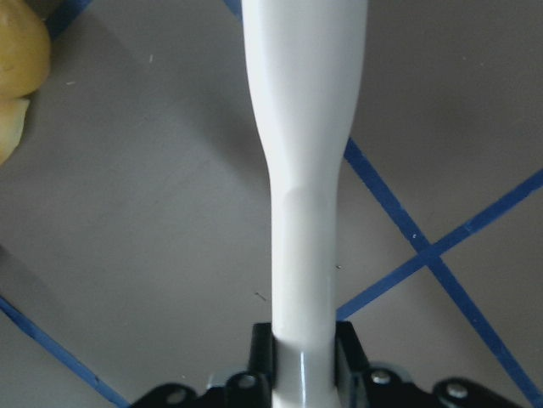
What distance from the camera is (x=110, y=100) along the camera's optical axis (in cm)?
21.4

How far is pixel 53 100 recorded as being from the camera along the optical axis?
213 millimetres

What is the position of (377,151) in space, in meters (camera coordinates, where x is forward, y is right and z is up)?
(0.227, 0.058, 0.029)

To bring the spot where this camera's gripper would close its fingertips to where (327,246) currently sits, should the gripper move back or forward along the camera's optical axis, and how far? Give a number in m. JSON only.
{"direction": "back", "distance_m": 0.023}

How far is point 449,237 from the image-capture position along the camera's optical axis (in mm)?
245

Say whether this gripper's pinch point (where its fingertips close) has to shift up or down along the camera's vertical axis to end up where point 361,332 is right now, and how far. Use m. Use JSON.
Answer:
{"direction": "down", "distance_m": 0.030}

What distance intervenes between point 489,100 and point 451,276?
0.364ft

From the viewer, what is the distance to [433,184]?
233mm

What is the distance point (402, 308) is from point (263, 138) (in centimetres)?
17.7

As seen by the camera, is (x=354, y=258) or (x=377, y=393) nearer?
(x=377, y=393)

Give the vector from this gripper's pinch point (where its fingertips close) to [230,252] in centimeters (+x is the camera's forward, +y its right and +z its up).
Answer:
(8.7, -4.0, 2.8)

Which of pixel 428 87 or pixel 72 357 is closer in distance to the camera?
pixel 428 87

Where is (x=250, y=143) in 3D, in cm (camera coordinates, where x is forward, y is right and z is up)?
(22.4, -1.5, 3.3)

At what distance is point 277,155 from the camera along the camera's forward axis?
0.135 meters

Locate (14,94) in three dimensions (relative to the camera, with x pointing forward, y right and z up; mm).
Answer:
(195, -131, 53)

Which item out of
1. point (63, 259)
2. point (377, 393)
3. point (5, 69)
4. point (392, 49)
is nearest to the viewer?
point (377, 393)

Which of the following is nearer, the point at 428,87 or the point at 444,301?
the point at 428,87

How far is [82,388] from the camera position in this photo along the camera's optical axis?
0.282 metres

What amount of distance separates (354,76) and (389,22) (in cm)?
9.3

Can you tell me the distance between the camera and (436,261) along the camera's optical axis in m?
0.250

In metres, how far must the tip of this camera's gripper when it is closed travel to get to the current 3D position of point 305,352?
0.025

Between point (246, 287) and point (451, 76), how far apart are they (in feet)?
0.572

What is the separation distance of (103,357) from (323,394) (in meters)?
0.197

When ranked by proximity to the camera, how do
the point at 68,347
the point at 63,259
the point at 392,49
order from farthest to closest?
the point at 68,347, the point at 63,259, the point at 392,49

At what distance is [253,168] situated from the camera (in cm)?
22.9

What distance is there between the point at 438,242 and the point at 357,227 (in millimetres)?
52

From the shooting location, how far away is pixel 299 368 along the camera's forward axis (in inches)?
5.37
